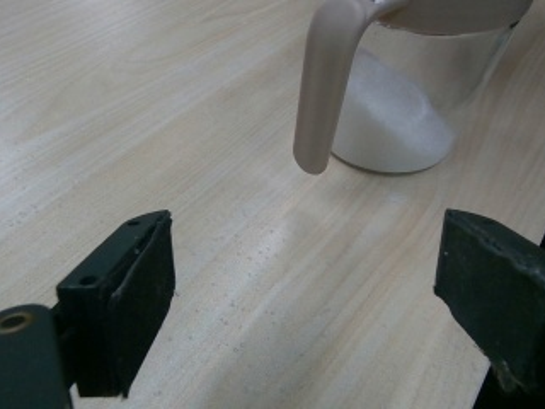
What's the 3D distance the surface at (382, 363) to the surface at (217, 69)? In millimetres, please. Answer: 199 millimetres
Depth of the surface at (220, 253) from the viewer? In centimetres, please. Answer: 16.0 centimetres
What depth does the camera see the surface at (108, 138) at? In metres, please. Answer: 0.200 metres
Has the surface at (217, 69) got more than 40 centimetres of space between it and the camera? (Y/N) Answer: N
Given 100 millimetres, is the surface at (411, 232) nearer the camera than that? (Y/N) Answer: N
